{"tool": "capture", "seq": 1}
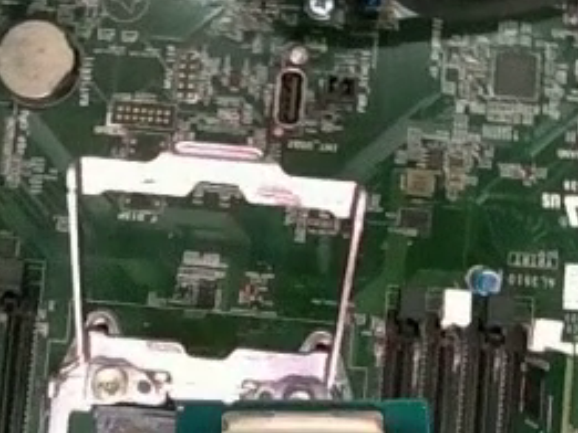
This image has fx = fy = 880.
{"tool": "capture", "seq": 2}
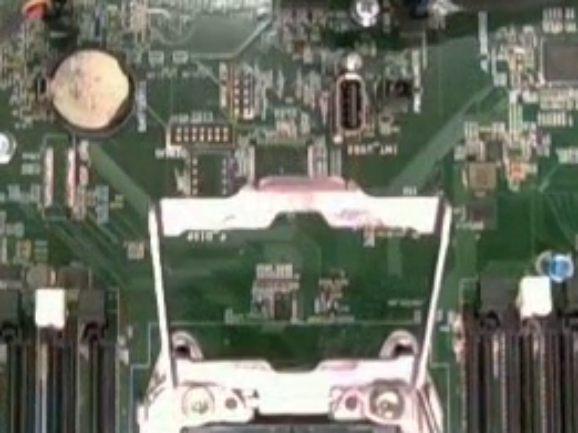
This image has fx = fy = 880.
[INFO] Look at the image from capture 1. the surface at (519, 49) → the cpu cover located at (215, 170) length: 8.5 centimetres
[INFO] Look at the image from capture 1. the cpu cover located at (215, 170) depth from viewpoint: 22.3 centimetres
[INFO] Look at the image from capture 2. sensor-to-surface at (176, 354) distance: 22.2 centimetres
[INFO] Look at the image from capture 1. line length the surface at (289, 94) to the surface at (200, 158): 2.8 centimetres
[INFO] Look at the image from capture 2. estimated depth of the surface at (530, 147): 22.9 centimetres
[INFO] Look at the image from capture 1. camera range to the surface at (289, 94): 21.4 centimetres
